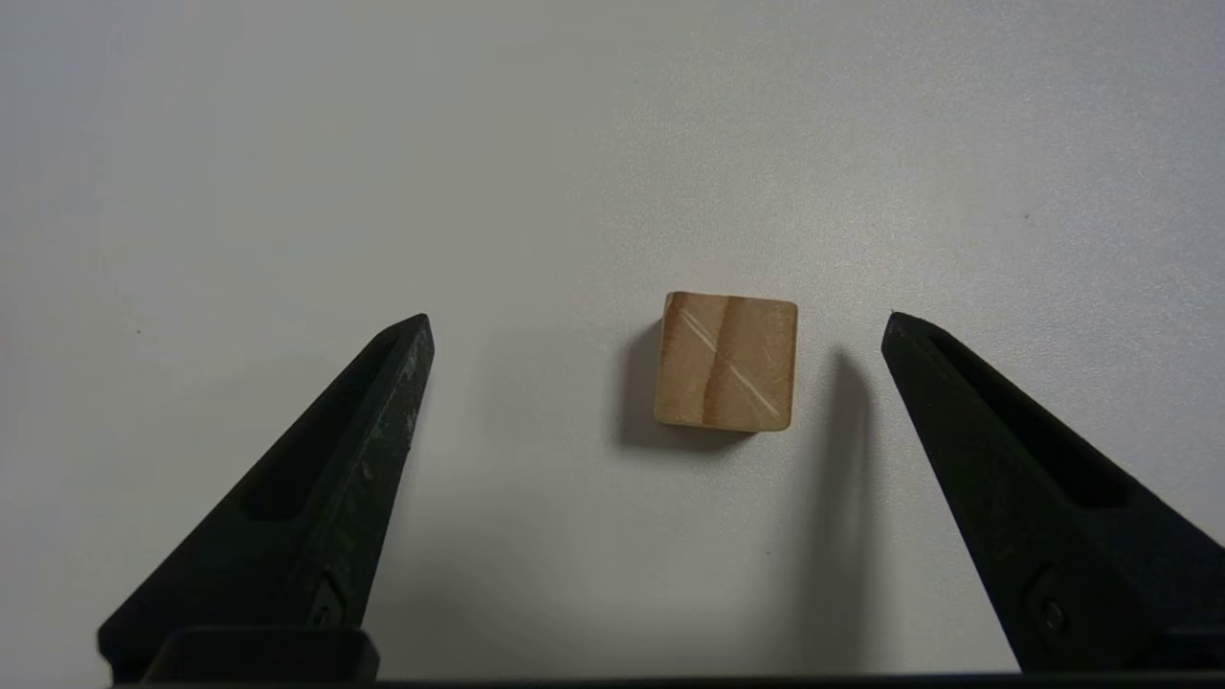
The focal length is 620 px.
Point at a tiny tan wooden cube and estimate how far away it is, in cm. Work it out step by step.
Pixel: (724, 381)
Edges: (660, 357), (794, 368)
Size in pixels = √((794 − 660)² + (368 − 357)²) = 134 px
Actual size ≈ 2.5 cm
Depth = focal length × actual size / size in pixels = 620 × 2.5 / 134 = 11.6 cm
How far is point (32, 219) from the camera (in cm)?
15.7
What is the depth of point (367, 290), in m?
0.149
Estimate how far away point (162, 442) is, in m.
0.147
